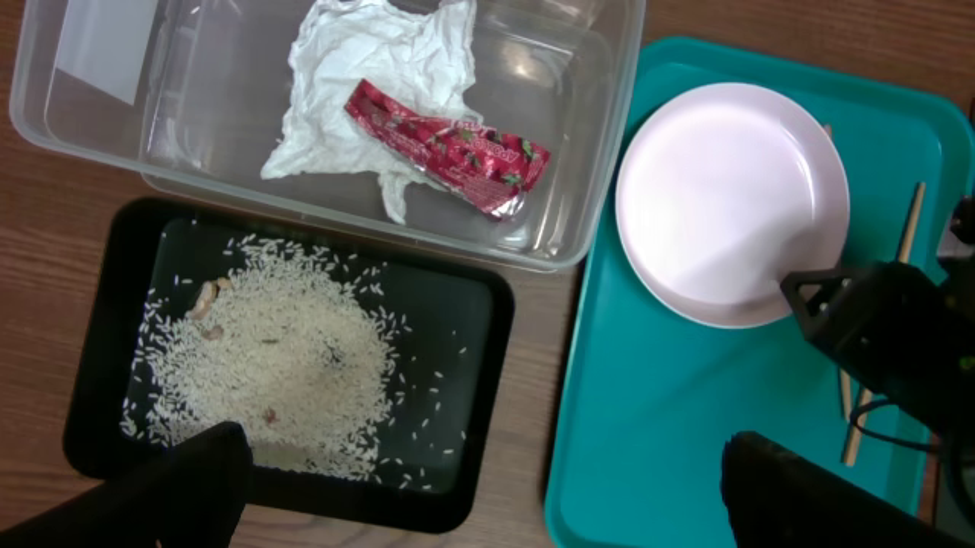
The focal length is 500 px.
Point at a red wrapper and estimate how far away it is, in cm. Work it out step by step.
Location: (489, 165)
Opposite edges: (350, 98), (530, 188)
Span in the image = √((530 − 350)² + (188 − 98)²) = 201 px
Real span ≈ 13.2 cm
Distance from the camera = focal length × real span ÷ span in the image = 500 × 13.2 ÷ 201 = 32.8 cm
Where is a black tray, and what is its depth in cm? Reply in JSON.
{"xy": [454, 299], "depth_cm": 37.5}
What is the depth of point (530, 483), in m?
0.383
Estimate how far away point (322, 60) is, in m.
0.332
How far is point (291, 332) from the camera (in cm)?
36.2
